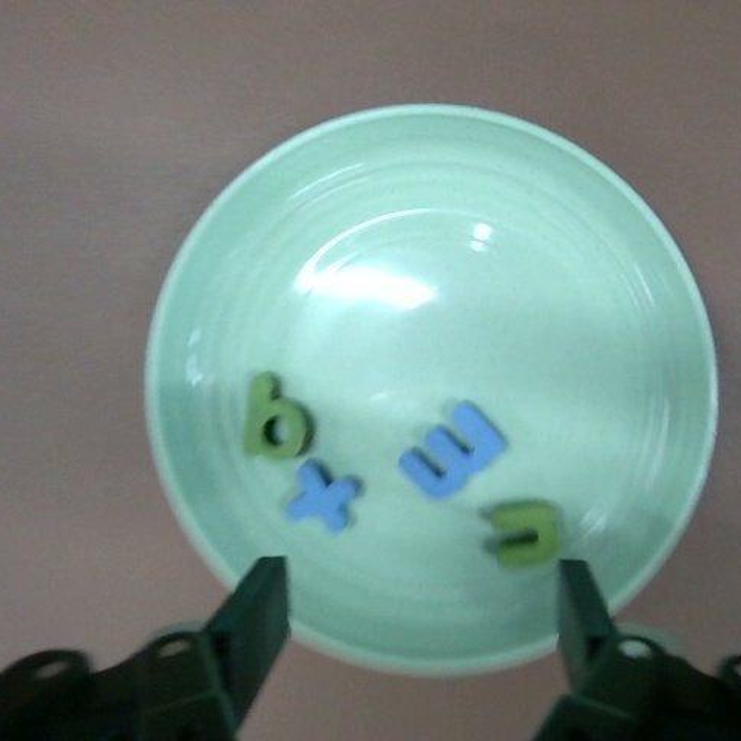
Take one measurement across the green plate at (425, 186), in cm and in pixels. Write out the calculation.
Actual span ≈ 20.0 cm
Edges: (202, 215), (664, 561)
Span in pixels = √((664 − 202)² + (561 − 215)²) = 577 px
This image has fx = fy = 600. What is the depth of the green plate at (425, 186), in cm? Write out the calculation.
Distance from the camera = focal length × actual span / span in pixels = 600 × 20.0 / 577 = 20.8 cm
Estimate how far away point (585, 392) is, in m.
0.227
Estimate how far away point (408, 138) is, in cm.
20.7
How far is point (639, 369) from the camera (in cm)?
21.9
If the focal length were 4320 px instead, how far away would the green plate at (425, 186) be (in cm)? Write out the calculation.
Distance from the camera = focal length × actual span / span in pixels = 4320 × 20.0 / 577 = 149.7 cm
